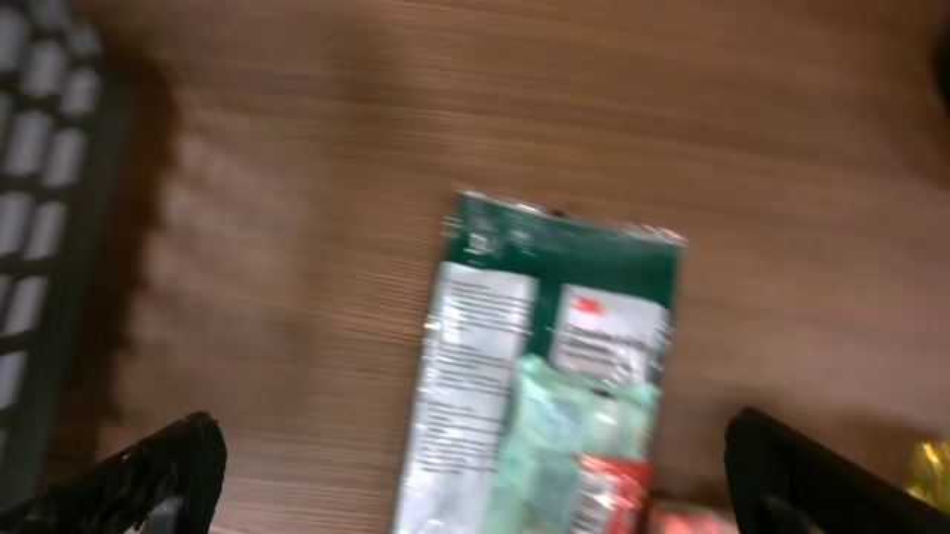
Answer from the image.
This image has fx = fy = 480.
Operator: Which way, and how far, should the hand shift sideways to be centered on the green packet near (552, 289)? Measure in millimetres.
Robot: Right 44 millimetres.
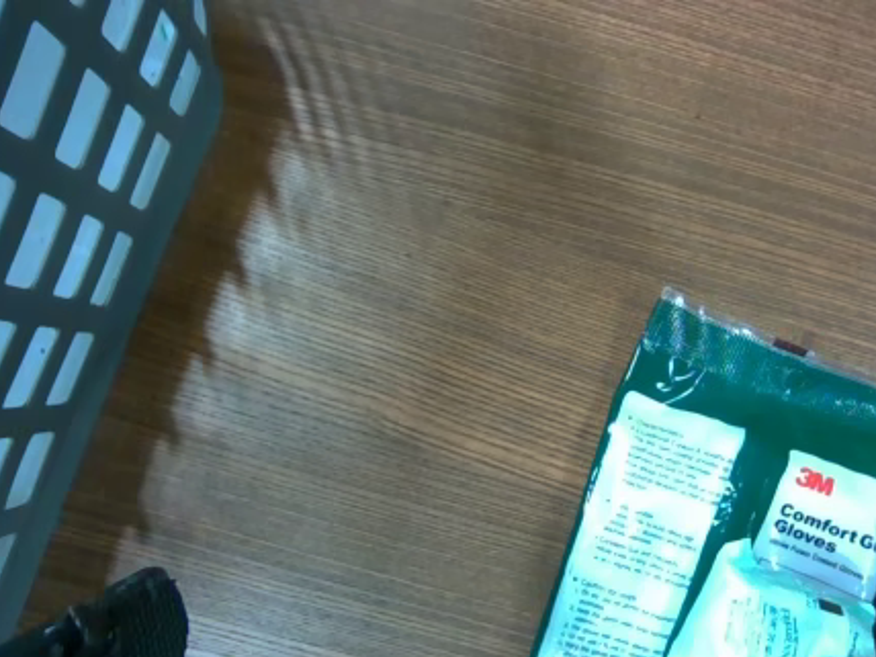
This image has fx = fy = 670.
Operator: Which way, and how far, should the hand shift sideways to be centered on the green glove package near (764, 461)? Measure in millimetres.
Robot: Right 95 millimetres.
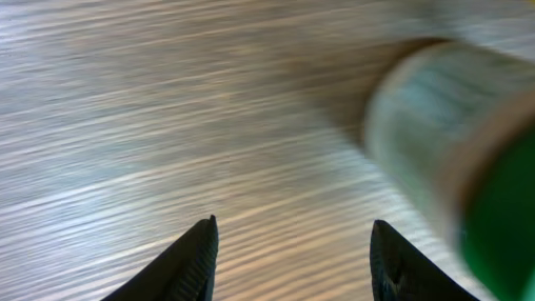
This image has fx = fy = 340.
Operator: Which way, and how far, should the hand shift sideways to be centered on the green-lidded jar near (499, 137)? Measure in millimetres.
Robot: Right 54 millimetres.
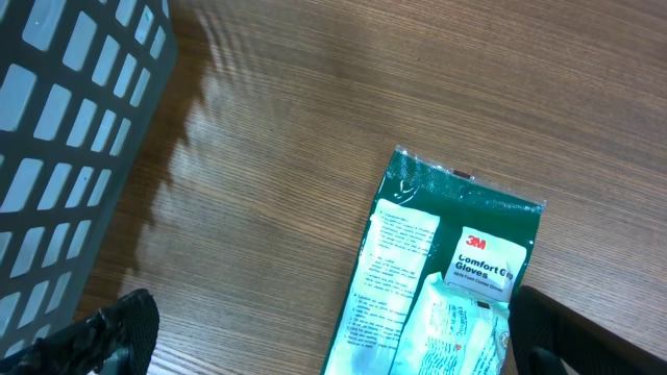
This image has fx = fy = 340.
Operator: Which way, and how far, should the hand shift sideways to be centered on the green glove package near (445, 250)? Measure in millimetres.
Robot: Right 89 millimetres.
